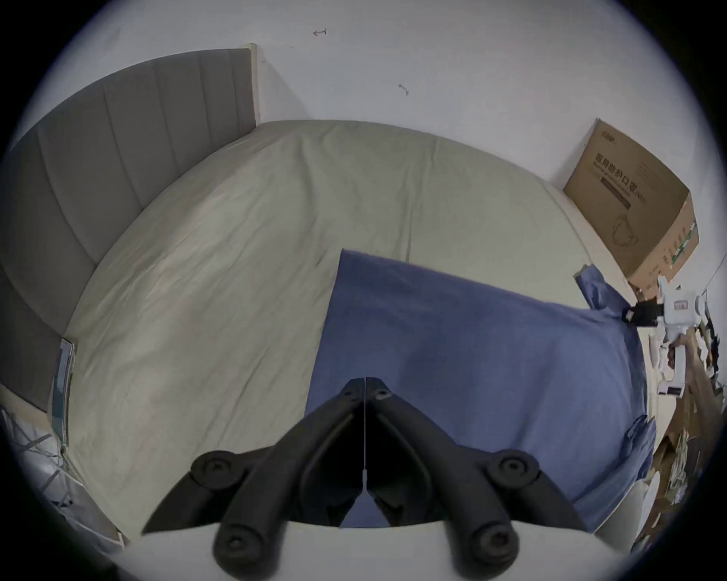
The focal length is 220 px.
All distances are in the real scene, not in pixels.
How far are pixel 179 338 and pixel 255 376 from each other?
99 mm

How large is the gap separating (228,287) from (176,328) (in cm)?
7.5

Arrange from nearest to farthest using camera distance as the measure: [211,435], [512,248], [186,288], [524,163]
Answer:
1. [211,435]
2. [186,288]
3. [512,248]
4. [524,163]

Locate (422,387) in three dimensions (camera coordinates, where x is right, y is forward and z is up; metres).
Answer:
(0.050, 0.168, -0.081)

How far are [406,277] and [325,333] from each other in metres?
0.103

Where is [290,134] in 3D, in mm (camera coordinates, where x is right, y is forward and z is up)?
(-222, 519, 479)

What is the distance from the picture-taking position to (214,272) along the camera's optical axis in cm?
21.2

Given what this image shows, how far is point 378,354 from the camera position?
18.1 centimetres

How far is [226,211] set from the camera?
0.908ft

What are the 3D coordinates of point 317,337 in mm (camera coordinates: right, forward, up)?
(-41, 185, -40)

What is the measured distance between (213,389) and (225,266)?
14.0 centimetres

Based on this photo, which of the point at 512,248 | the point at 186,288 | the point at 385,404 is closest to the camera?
the point at 385,404

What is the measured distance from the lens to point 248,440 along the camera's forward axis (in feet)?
0.417

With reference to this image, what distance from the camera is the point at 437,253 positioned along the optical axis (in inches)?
10.32

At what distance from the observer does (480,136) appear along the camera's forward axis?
655 millimetres

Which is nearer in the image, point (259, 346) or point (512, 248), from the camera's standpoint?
point (259, 346)

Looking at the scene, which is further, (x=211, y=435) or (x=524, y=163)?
(x=524, y=163)

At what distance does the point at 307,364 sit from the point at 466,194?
1.379 feet

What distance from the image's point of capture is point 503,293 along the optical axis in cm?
23.6

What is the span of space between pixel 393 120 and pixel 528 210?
0.610 metres

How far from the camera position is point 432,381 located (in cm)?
17.1

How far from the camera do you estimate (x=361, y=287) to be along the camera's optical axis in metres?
0.218

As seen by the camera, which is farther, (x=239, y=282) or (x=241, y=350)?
(x=239, y=282)
